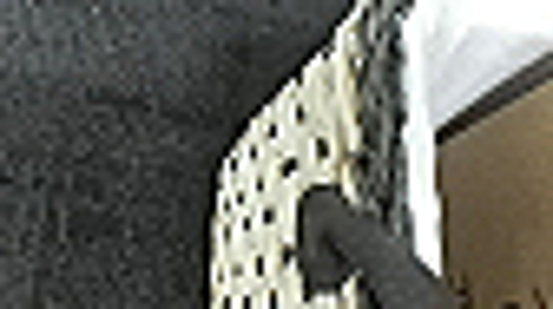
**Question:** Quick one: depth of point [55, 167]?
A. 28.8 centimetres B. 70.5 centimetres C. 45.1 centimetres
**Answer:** A.

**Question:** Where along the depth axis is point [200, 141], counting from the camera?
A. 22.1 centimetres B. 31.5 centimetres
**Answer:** B.

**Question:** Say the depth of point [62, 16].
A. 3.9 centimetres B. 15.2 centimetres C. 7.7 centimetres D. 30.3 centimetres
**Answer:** D.

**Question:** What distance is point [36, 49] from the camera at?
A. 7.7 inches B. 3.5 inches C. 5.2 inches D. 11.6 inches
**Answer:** D.

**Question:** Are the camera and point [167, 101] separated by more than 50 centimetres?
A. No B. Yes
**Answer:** A.

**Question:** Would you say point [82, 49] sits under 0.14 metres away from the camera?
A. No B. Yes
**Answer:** A.

